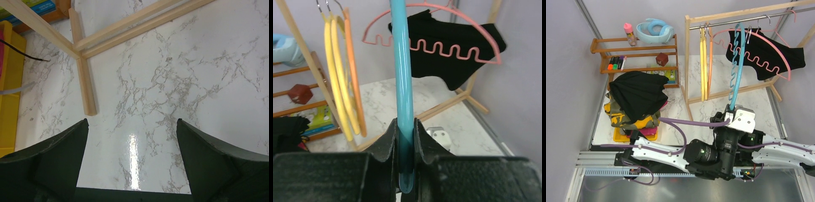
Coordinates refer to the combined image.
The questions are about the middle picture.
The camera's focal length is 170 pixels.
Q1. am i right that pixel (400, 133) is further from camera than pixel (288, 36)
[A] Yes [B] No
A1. B

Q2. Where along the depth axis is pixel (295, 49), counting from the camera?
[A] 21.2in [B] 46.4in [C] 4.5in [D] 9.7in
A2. A

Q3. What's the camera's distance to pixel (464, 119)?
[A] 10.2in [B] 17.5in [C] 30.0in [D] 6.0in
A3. C

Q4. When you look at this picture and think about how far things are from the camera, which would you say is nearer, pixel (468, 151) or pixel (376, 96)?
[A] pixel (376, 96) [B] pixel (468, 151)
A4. B

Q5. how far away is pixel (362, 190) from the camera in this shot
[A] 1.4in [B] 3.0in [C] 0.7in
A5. A

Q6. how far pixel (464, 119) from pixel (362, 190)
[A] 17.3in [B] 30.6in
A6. B

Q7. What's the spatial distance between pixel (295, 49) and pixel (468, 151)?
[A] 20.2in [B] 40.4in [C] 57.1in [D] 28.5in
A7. D

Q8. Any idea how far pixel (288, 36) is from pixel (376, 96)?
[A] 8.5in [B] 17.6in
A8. B

